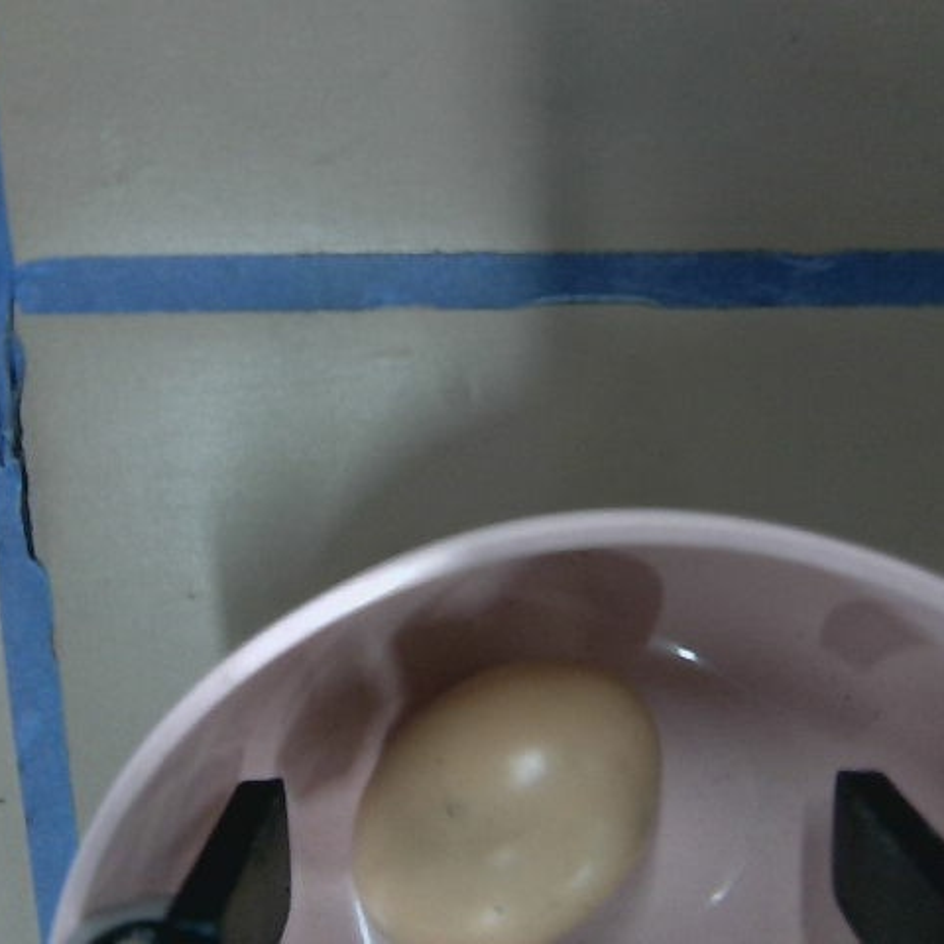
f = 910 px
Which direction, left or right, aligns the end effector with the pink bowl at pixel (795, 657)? right
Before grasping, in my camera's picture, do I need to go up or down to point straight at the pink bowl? up
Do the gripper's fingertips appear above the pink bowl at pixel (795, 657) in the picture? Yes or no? no
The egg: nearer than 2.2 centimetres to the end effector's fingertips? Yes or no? yes
